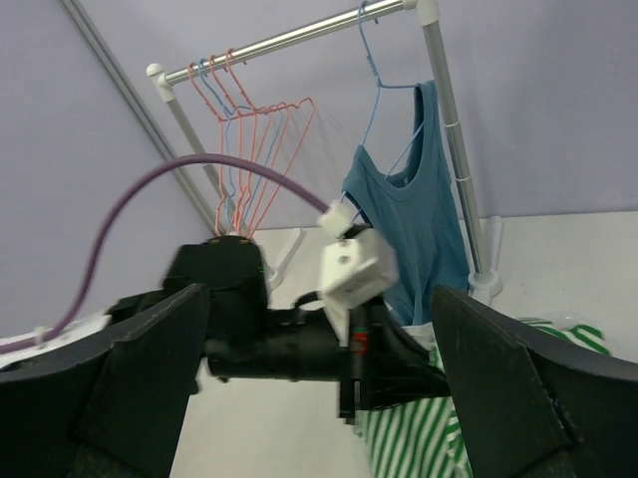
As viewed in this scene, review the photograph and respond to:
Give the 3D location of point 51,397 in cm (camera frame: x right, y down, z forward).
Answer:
(-4.5, 2.6, 6.4)

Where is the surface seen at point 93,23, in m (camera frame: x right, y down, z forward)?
(-0.555, -0.532, 0.932)

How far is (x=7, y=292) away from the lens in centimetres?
79.3

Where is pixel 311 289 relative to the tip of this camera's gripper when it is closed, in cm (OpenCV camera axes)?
(-2.5, 8.9, 77.4)

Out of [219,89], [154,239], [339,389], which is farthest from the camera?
[154,239]

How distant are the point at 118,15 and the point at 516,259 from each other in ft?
3.400

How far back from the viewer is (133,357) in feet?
0.297

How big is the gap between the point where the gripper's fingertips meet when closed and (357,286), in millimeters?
107

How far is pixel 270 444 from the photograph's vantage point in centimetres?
65.8

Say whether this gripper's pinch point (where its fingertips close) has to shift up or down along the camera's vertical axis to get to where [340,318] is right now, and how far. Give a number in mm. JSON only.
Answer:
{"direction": "down", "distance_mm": 32}

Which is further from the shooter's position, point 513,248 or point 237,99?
point 237,99

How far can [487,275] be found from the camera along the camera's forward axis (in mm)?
720

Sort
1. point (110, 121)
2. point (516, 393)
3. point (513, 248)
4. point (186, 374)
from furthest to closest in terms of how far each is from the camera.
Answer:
point (110, 121) > point (513, 248) > point (186, 374) > point (516, 393)

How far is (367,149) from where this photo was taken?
2.914 feet

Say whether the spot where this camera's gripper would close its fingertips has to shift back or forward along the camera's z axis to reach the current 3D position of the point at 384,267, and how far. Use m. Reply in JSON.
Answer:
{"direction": "forward", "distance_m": 0.107}

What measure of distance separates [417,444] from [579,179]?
0.679 m

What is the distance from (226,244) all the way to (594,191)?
0.787 metres

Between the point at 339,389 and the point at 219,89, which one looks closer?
the point at 339,389

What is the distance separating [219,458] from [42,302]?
531 mm

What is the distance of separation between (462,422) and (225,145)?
1.017m

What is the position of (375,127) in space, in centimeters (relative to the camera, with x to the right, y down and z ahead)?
(11.3, -25.0, 84.5)

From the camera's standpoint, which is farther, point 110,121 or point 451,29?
point 110,121

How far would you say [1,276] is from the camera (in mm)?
783

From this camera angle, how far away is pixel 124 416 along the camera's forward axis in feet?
0.284

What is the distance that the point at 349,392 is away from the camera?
0.297m

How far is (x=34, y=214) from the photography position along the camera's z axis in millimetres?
835

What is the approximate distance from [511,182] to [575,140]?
138mm
